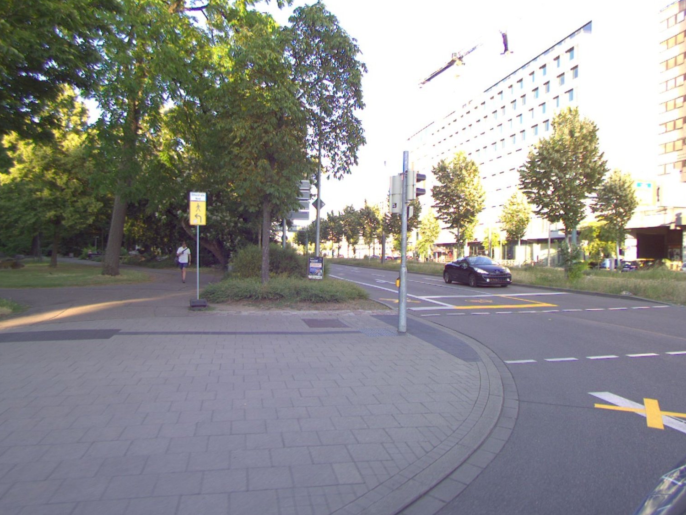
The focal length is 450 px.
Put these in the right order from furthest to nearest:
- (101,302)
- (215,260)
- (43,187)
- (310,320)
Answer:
1. (215,260)
2. (43,187)
3. (101,302)
4. (310,320)

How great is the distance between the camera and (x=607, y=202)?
107ft

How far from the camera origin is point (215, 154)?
2194 centimetres

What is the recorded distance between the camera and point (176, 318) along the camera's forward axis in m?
9.61

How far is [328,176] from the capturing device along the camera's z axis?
16077mm

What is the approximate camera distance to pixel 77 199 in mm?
30574

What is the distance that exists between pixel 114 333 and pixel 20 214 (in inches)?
1102

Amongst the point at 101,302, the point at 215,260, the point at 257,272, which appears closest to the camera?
the point at 101,302

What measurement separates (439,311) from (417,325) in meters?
2.53

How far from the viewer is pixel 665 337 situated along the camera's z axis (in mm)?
8404

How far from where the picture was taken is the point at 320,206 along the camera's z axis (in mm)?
18206

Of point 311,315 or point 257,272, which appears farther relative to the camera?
point 257,272

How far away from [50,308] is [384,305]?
8.61m

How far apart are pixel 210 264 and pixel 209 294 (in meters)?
21.6

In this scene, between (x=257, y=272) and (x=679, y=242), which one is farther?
(x=679, y=242)

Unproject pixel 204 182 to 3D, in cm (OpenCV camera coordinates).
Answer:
(-750, -393, 2410)

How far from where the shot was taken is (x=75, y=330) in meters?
7.90

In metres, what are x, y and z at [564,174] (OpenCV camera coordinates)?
(8.90, -3.22, 19.01)

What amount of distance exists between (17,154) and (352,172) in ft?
89.0

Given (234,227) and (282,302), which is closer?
(282,302)

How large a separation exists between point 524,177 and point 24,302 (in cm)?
1912

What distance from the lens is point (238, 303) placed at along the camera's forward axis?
12301mm

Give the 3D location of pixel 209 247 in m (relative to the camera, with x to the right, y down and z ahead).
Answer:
(-9.12, -0.65, 30.36)
